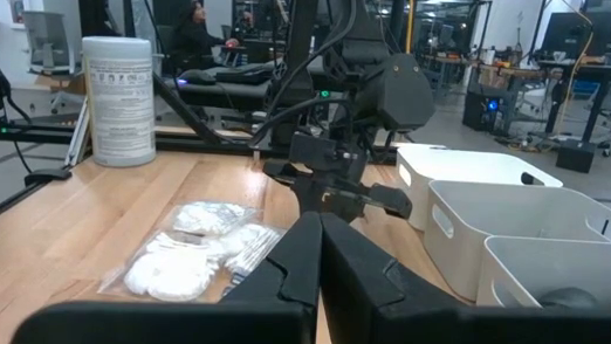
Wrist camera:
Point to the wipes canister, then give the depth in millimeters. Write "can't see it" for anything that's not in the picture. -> column 118, row 101, 610 mm
